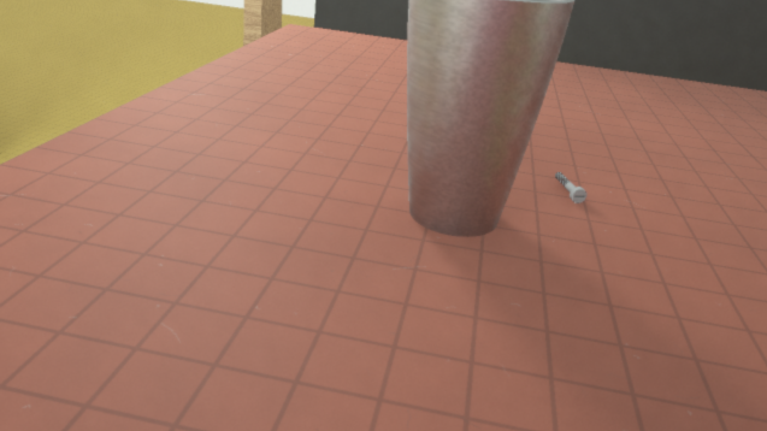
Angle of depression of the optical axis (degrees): 26
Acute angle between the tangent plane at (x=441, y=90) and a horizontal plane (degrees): 84
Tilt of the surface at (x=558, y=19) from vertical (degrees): 4
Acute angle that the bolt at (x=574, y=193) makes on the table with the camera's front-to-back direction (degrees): 12
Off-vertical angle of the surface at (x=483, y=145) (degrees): 7
